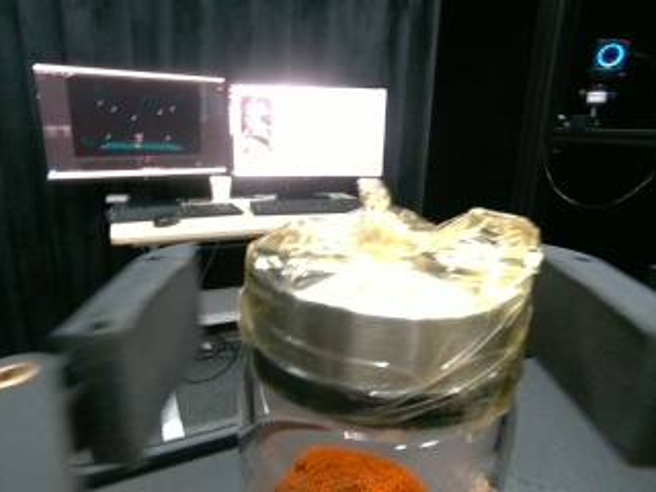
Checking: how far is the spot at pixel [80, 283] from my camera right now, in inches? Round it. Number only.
72
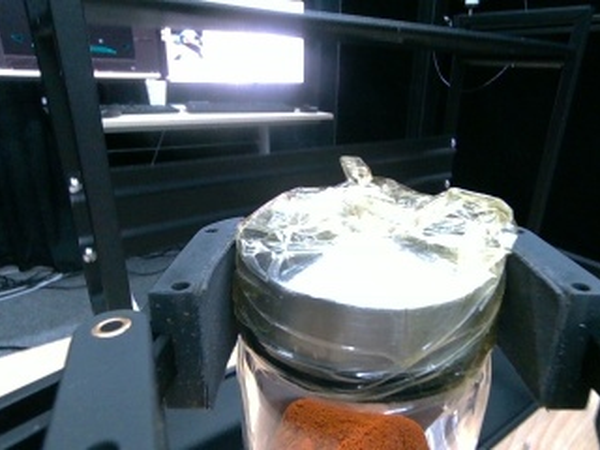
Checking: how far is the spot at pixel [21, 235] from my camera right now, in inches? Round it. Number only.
76
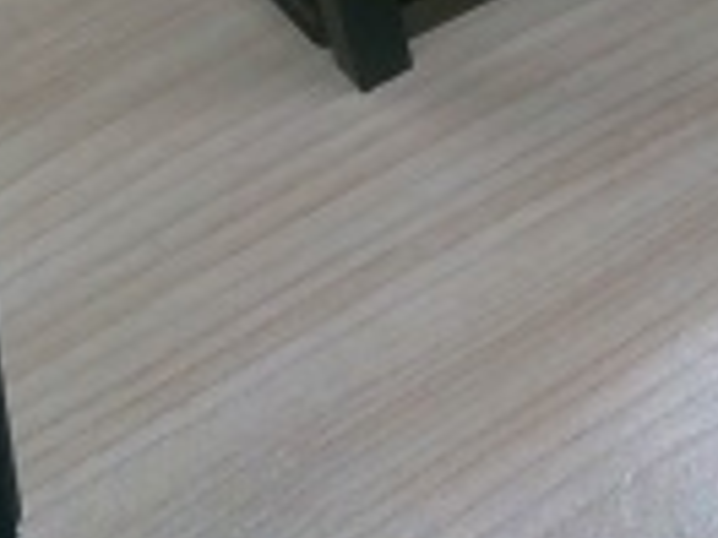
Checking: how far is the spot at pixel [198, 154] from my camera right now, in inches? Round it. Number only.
6
